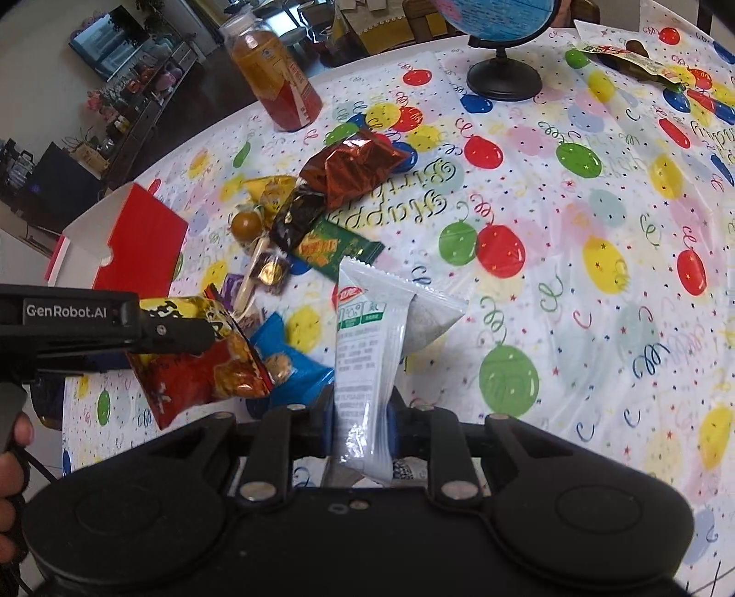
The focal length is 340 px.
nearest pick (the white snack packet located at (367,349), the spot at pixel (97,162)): the white snack packet located at (367,349)
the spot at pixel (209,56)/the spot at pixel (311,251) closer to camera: the spot at pixel (311,251)
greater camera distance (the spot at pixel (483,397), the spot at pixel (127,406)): the spot at pixel (127,406)
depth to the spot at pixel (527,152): 285 mm
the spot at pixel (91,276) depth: 499 mm
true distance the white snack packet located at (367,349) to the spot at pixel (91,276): 637 mm
